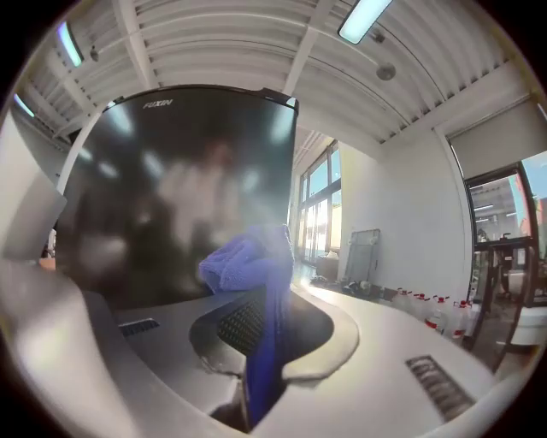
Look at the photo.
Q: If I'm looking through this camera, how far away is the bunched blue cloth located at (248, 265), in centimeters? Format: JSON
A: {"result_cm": 10}
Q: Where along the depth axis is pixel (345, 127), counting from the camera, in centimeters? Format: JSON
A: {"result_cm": 161}
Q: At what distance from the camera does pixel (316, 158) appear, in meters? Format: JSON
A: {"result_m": 5.30}
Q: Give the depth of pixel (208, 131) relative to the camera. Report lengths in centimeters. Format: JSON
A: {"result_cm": 12}
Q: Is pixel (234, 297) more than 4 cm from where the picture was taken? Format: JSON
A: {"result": true}
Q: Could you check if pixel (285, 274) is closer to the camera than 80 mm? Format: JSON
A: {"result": false}
